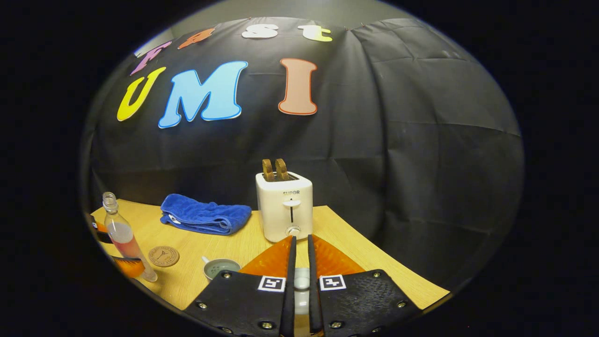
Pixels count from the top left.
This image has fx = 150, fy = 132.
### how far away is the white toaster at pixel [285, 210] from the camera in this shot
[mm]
315

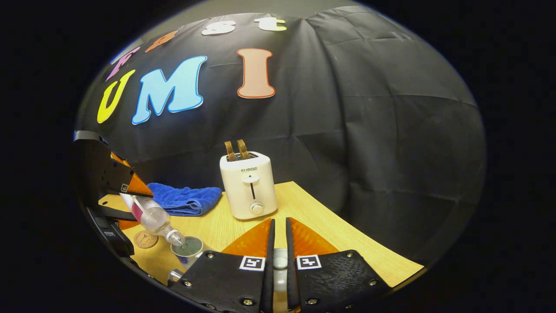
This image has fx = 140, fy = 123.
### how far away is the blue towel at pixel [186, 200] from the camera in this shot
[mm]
360

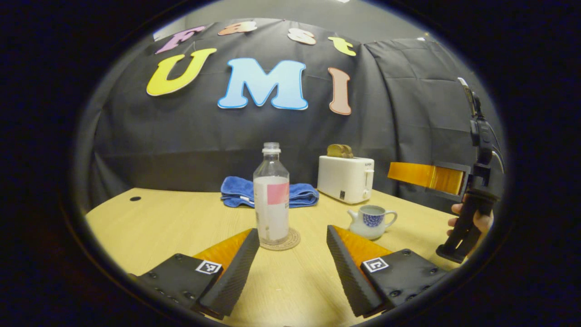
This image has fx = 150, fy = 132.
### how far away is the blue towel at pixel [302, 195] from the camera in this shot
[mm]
438

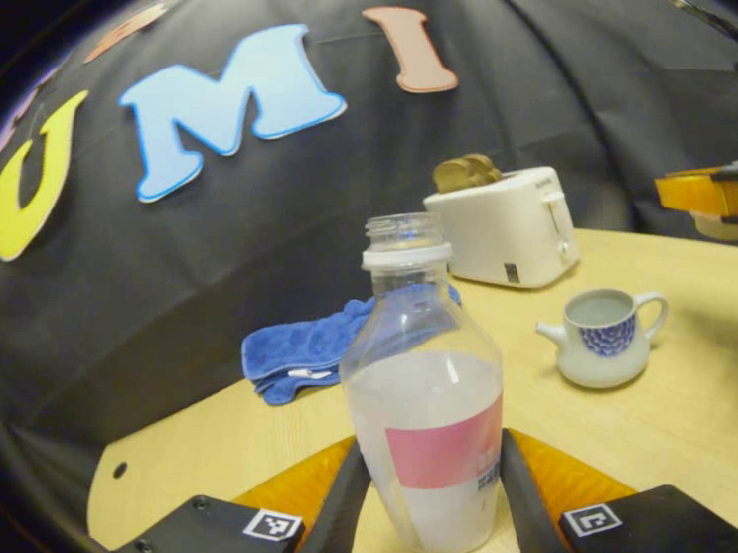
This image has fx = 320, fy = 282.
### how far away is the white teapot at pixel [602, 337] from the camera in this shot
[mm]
182

